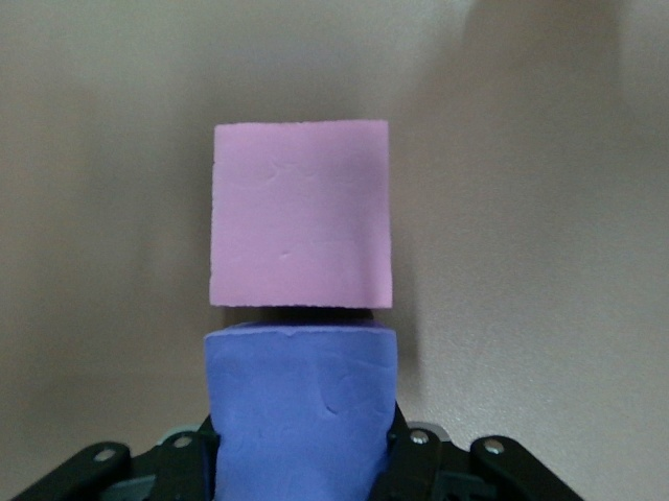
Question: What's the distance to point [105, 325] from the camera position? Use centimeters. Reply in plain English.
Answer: The distance between the lens and point [105, 325] is 18.8cm.

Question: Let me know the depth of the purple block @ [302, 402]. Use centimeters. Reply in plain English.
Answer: In camera coordinates, the purple block @ [302, 402] has a depth of 11.3cm.

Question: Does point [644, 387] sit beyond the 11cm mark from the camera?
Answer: yes

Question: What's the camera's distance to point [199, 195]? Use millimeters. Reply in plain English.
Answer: From where the picture was taken, point [199, 195] is about 193mm away.

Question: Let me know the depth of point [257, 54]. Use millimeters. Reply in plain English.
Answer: The depth of point [257, 54] is 201mm.

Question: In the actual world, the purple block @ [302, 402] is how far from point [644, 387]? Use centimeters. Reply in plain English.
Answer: Between the purple block @ [302, 402] and point [644, 387], the distance is 15.0cm.

